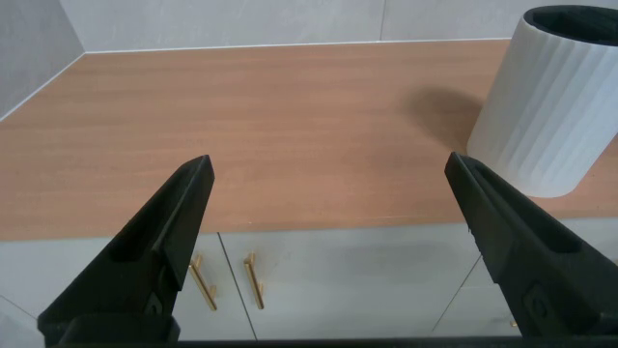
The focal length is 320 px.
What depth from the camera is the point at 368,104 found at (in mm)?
613

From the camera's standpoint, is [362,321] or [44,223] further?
[362,321]

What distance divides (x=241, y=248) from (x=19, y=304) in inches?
17.13

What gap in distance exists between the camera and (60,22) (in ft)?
2.417

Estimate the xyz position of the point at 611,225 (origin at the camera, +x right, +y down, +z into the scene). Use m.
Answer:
(0.466, 0.073, 0.471)

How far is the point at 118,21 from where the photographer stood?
769mm

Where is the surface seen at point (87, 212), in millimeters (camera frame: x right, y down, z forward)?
(-299, 46, 423)

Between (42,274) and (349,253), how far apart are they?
1.493ft

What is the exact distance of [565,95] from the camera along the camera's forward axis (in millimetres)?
337

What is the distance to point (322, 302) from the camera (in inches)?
23.64

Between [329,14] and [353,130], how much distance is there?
0.405 meters

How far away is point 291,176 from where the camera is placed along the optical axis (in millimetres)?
466

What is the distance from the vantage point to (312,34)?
81.8 centimetres

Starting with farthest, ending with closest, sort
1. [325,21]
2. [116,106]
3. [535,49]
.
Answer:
[325,21]
[116,106]
[535,49]

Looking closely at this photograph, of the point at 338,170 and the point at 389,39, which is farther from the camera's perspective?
the point at 389,39

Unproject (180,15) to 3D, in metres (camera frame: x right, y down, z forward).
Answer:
(-0.313, -0.400, 0.767)

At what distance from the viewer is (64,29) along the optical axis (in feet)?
2.459

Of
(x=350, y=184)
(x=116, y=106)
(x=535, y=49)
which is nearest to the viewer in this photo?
(x=535, y=49)

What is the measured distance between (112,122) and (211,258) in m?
0.336

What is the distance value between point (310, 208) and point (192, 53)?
0.601 meters

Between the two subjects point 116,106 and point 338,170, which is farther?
point 116,106

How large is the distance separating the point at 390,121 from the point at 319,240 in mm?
272

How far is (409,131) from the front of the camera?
0.545 metres
